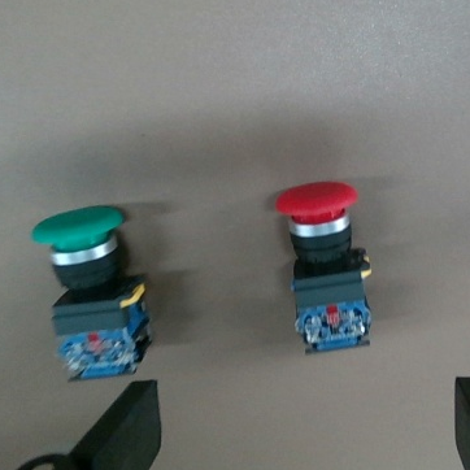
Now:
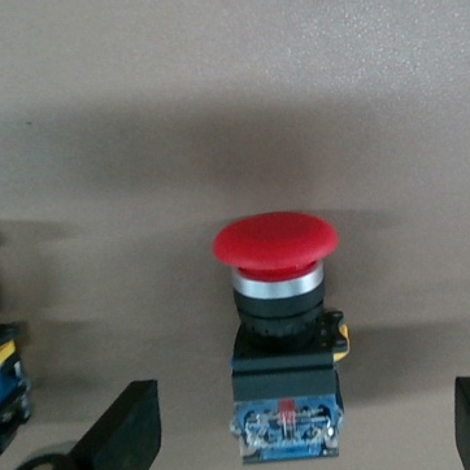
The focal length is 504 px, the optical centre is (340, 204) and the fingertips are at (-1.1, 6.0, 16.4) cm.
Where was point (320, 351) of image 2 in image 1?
[351, 270]
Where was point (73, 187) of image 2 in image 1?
[174, 177]
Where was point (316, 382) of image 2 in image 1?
[350, 292]
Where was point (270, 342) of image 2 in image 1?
[318, 266]
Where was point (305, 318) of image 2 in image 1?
[340, 249]
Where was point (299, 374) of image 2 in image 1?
[339, 287]
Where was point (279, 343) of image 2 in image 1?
[324, 267]
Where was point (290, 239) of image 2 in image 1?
[324, 197]
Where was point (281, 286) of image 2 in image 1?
[321, 227]
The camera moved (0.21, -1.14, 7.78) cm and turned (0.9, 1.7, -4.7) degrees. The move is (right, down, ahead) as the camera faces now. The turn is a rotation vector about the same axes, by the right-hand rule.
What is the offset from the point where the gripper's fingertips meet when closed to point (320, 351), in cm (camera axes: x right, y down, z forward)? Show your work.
Same point in image 1: (351, 270)
Lens distortion: small
Corrected for the turn = (351, 270) rotated by (-0.9, -1.7, 4.7) degrees = (330, 278)
Parallax in y = 278 - 351 = -73 px
Pixels from centre = 278 - 204 = 74 px
Depth = (focal length * move down - pixels from centre * move ahead) / parallax = (504 * (-1.14) - 74 * 7.78) / (-73) = (-574.56 - 575.72) / (-73) = -1150.28 / (-73) = 15.8 cm
Right of the camera = (x - centre x) * depth / focal length = (320 - 340) * 15.8 / 504 = -0.6 cm
Down from the camera = (y - centre y) * depth / focal length = (351 - 204) * 15.8 / 504 = 4.6 cm
Offset = (right, down, depth) - fingertips = (-0.6, 4.6, 15.8) - (-1.1, 6.0, 16.4) = (0.5, -1.4, -0.6) cm
Between the fingers? maybe
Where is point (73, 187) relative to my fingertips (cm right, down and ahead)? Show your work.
Same point in image 1: (174, 177)
Lens distortion: small
Corrected for the turn = (174, 177) rotated by (-0.9, -1.7, 4.7) degrees = (160, 170)
Parallax in x = 160 - 73 = 87 px
Pixels from centre = 160 - 340 = -180 px
Depth = (focal length * move right - pixels from centre * move ahead) / parallax = (504 * 0.21 - (-180) * 7.78) / 87 = (105.84 - (-1400.4)) / 87 = 1506.24 / 87 = 17.3 cm
Right of the camera = (x - centre x) * depth / focal length = (73 - 340) * 17.3 / 504 = -9.2 cm
Down from the camera = (y - centre y) * depth / focal length = (187 - 204) * 17.3 / 504 = -0.6 cm
Offset = (right, down, depth) - fingertips = (-9.2, -0.6, 17.3) - (-1.1, 6.0, 16.4) = (-8.1, -6.6, 0.9) cm
Between the fingers? no
